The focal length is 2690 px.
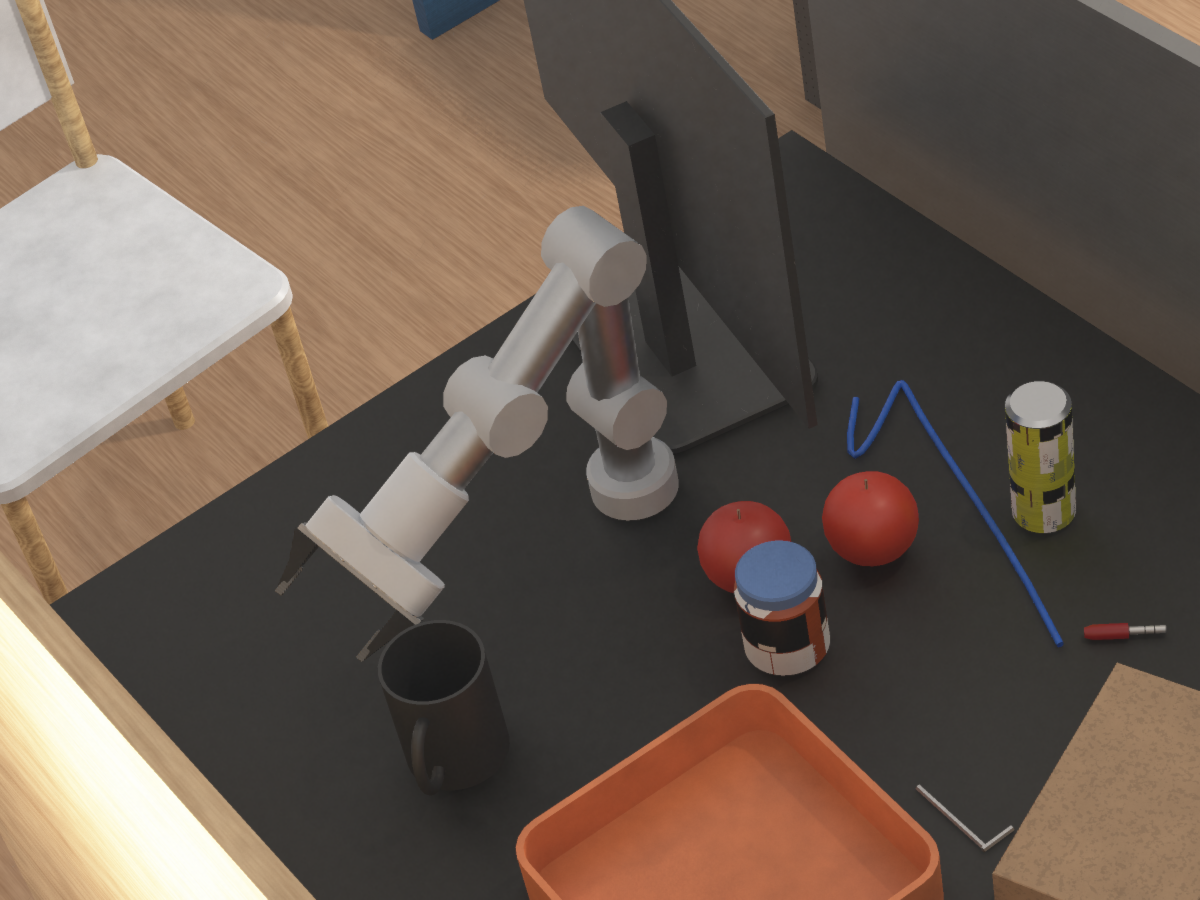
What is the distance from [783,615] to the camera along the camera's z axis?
2.126 meters

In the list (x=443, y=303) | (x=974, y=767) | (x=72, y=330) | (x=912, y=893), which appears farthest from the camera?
(x=443, y=303)

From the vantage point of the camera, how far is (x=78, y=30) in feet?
14.189

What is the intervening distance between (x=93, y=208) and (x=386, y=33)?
1045 mm

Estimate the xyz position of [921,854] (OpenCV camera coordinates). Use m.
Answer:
(0.240, 0.301, 2.006)

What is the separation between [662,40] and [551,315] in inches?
9.21

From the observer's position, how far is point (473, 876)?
2092 millimetres

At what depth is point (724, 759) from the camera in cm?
212.9

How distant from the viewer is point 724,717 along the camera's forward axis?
2.117 metres

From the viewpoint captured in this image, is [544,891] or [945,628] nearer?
[544,891]

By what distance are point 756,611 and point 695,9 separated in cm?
213.4

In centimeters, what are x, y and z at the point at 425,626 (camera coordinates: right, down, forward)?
(-13.8, 14.0, 213.6)

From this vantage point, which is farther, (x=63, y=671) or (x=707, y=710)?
(x=707, y=710)

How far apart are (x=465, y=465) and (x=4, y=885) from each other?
49.02 inches

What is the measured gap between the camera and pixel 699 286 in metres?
2.321

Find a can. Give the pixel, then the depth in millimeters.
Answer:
(1041, 457), 2176 millimeters

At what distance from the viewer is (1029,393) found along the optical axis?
217.5 centimetres

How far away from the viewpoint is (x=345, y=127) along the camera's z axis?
13.252ft
